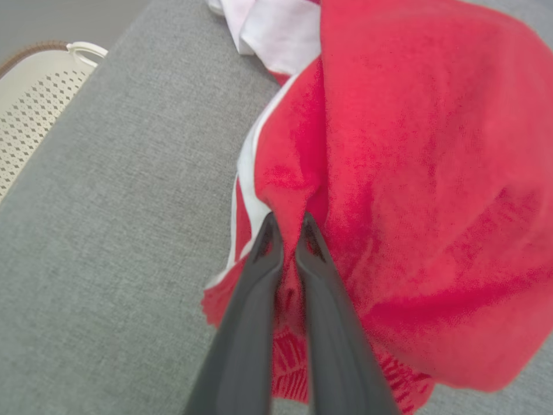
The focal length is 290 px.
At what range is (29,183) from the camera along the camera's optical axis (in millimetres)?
167

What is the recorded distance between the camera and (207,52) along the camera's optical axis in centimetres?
19.0

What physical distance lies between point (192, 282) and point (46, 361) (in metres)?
0.079

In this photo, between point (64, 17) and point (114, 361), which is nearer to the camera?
point (114, 361)

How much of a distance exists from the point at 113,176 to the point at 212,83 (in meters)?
0.082

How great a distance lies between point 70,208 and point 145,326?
0.260ft

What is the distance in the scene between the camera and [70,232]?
161mm

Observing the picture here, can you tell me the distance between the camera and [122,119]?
0.585ft

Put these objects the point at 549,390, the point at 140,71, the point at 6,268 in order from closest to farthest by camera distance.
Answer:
the point at 549,390 < the point at 6,268 < the point at 140,71

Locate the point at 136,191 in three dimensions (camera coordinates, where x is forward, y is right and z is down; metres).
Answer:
(0.165, -0.078, -0.009)

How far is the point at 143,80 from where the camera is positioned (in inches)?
7.29

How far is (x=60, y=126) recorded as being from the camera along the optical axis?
0.568ft

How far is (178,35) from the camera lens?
0.195m

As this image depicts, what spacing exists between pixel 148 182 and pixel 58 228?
0.177 feet

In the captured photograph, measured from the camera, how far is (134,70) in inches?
7.30

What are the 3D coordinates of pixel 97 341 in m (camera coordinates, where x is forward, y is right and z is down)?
(0.145, -0.088, 0.066)

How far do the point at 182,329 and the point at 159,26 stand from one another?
7.35 inches

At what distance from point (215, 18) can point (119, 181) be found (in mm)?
128

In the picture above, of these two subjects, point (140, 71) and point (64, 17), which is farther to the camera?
point (64, 17)

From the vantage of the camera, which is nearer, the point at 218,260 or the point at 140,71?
the point at 218,260

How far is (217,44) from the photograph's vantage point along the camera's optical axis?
0.629ft

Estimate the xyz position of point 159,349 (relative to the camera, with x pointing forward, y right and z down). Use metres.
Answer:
(0.143, -0.057, 0.069)

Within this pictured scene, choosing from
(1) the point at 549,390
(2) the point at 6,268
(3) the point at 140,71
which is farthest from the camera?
(3) the point at 140,71
